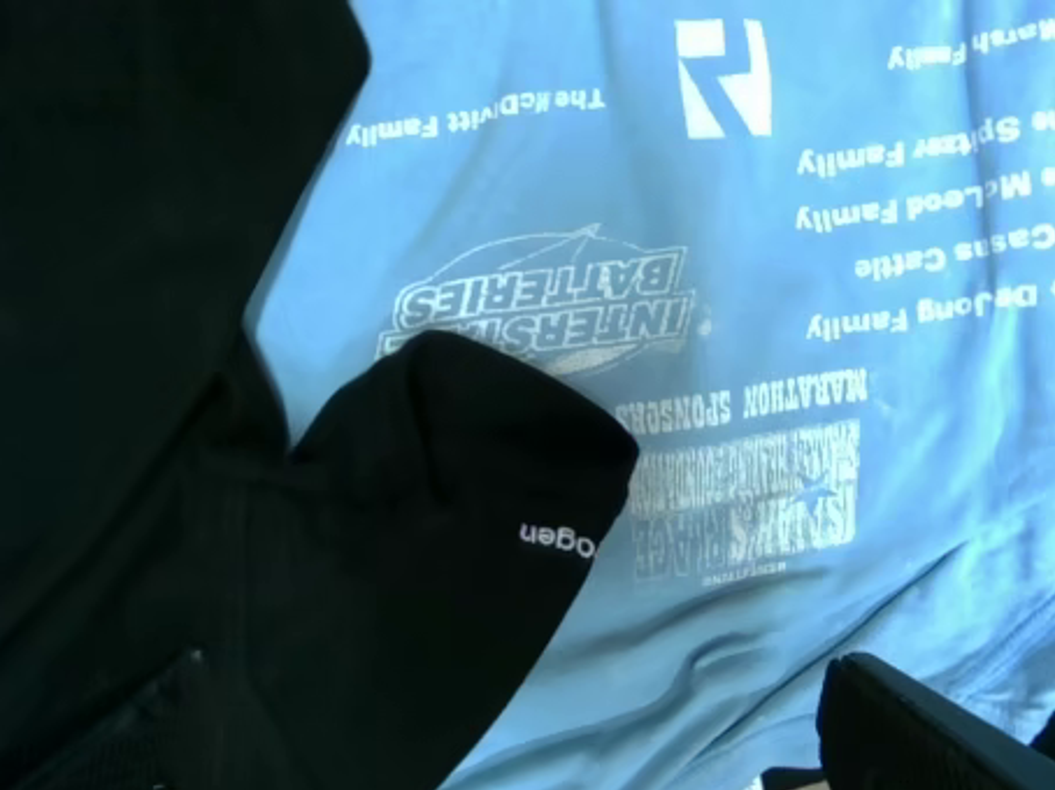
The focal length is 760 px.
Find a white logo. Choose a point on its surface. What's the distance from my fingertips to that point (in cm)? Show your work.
Where the fingertips would meet: pixel (517, 692), depth ≈ 9.5 cm
White logo: pixel (723, 70), depth ≈ 26.9 cm
Forward = object depth - fingertip depth = 26.9 - 9.5 = 17.4 cm
Right of the fingertips ≈ 7.4 cm
Down from the fingertips ≈ -15.8 cm
Straight-line distance = √(forward² + right² + down²) = √(17.4² + 7.4² + (-15.8)²) = 24.6 cm
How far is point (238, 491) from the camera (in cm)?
27.2
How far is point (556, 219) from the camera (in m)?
0.28
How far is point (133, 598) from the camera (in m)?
0.28
